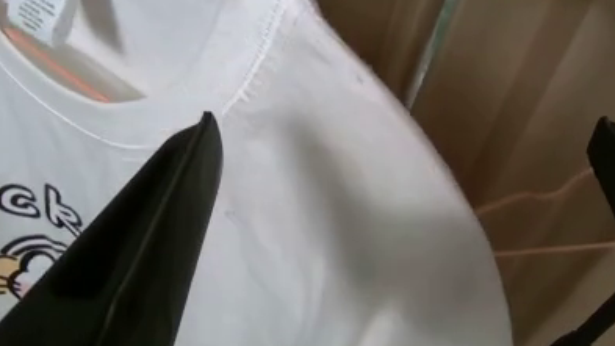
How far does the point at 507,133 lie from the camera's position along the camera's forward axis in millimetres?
713

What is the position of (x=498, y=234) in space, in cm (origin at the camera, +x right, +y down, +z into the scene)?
(32.1, 10.2, 82.8)

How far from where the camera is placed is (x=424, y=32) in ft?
2.480

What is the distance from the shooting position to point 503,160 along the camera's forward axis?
732 mm

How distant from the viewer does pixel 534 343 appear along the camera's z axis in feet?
2.774

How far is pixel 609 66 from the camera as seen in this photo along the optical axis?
22.89 inches

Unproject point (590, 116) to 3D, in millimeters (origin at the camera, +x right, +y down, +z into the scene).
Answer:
(376, -75, 636)

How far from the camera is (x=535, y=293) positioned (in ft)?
2.721

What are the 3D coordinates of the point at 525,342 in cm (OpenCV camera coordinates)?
(38.3, 29.8, 86.5)

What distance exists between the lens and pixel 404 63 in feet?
2.700

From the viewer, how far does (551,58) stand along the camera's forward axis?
2.019ft

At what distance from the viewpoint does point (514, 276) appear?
2.898 ft

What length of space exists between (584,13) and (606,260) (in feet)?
1.119
